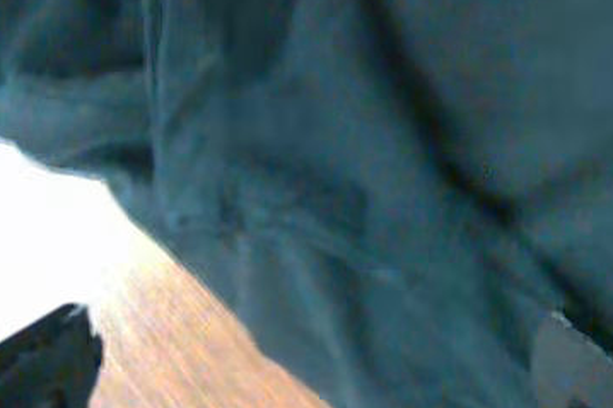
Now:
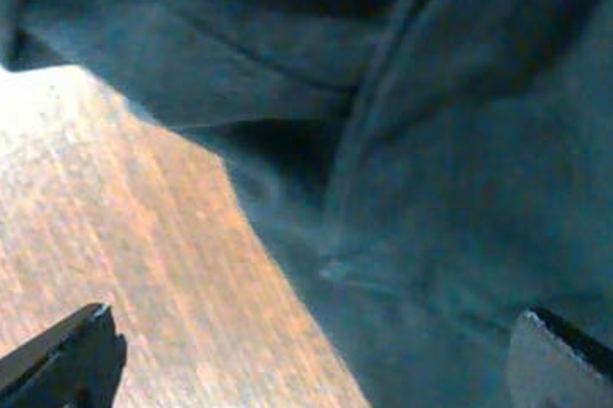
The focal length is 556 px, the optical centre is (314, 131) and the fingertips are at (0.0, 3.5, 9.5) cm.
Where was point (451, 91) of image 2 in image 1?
[199, 84]
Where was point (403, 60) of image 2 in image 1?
[163, 76]
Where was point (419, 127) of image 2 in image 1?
[195, 113]
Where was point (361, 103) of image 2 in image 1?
[152, 109]
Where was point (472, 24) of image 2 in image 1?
[195, 42]
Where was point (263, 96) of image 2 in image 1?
[84, 122]
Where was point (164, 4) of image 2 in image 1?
[10, 86]
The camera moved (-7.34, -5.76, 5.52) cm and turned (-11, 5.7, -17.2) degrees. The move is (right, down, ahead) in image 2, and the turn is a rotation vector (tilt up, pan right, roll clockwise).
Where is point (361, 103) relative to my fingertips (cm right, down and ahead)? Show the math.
Match in image 1: (152, 109)
Lens distortion: small
Corrected for the turn = (152, 109) rotated by (11, -5.7, 17.2) degrees = (115, -61)
Shift in x = 115 - 361 = -246 px
Pixels from centre = 115 - 314 = -199 px
Depth = (focal length · move right - pixels from centre · move ahead) / shift = (556 · (-7.34) - (-199) · 5.52) / (-246) = (-4081.04 - (-1098.48)) / (-246) = -2982.56 / (-246) = 12.1 cm
Right of the camera = (x - centre x) · depth / focal length = (361 - 314) · 12.1 / 556 = 1.0 cm
Down from the camera = (y - centre y) · depth / focal length = (103 - 131) · 12.1 / 556 = -0.6 cm
Offset = (right, down, depth) - fingertips = (1.0, -0.6, 12.1) - (0.0, 3.5, 9.5) = (1.0, -4.1, 2.6) cm
Between the fingers? no
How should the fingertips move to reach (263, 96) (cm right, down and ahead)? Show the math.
Match in image 1: (84, 122)
Lens distortion: small
Corrected for the turn = (84, 122) rotated by (11, -5.7, 17.2) degrees = (38, -71)
Shift in x = 38 - 263 = -225 px
Pixels from centre = 38 - 314 = -276 px
Depth = (focal length · move right - pixels from centre · move ahead) / shift = (556 · (-7.34) - (-276) · 5.52) / (-225) = (-4081.04 - (-1523.52)) / (-225) = -2557.52 / (-225) = 11.4 cm
Right of the camera = (x - centre x) · depth / focal length = (263 - 314) · 11.4 / 556 = -1.0 cm
Down from the camera = (y - centre y) · depth / focal length = (96 - 131) · 11.4 / 556 = -0.7 cm
Offset = (right, down, depth) - fingertips = (-1.0, -0.7, 11.4) - (0.0, 3.5, 9.5) = (-1.0, -4.2, 1.9) cm
Between the fingers? no
